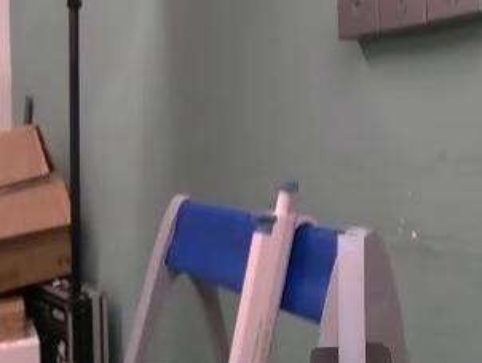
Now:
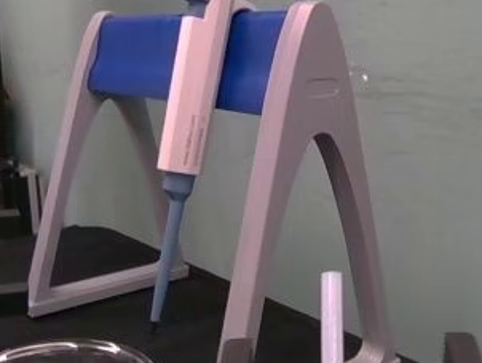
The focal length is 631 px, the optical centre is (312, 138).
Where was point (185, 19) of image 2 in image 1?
[256, 235]
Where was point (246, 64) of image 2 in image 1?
[307, 274]
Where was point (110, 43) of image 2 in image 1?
[187, 228]
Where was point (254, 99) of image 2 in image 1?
[314, 307]
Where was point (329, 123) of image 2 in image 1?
[379, 333]
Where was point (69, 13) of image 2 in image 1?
[140, 148]
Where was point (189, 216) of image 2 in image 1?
hidden
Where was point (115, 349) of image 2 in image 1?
out of view
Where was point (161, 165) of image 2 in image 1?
out of view
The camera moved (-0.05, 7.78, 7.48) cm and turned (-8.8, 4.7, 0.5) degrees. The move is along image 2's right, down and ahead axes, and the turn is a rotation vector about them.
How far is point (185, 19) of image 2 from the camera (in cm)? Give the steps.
In image 1: (256, 235)
Lens distortion: small
With the camera's turn undone = (256, 235) rotated by (8.8, -4.7, -0.5) degrees = (205, 138)
Disparity in y = 138 − 19 = 119 px
Pixels from centre = 138 − 138 = 0 px
Depth = (focal length × move down − pixels from centre × move ahead) ÷ disparity = (631 × 7.78 − 0 × 7.48) ÷ 119 = (4909.18 − 0) ÷ 119 = 4909.18 ÷ 119 = 41.3 cm
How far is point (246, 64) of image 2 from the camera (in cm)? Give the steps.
In image 1: (307, 274)
Lens distortion: small
With the camera's turn undone = (307, 274) rotated by (8.8, -4.7, -0.5) degrees = (256, 176)
Disparity in y = 176 − 64 = 112 px
Pixels from centre = 176 − 138 = 38 px
Depth = (focal length × move down − pixels from centre × move ahead) ÷ disparity = (631 × 7.78 − 38 × 7.48) ÷ 112 = (4909.18 − 284.24) ÷ 112 = 4624.94 ÷ 112 = 41.3 cm
